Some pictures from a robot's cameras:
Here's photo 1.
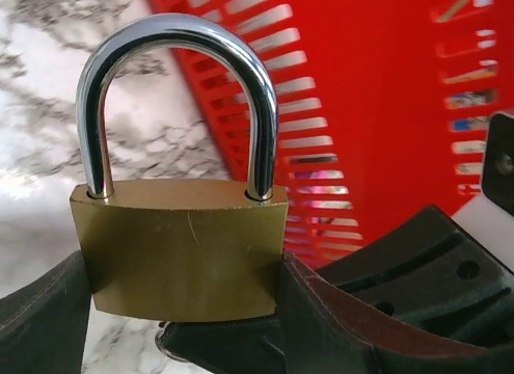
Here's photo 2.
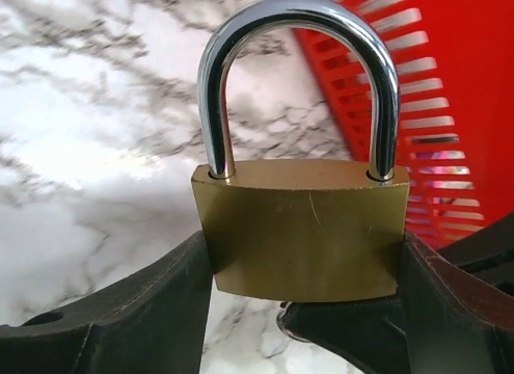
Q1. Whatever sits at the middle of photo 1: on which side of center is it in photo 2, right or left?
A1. Right.

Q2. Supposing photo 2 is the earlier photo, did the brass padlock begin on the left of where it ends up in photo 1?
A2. No.

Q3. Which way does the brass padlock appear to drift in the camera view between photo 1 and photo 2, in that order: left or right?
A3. Right.

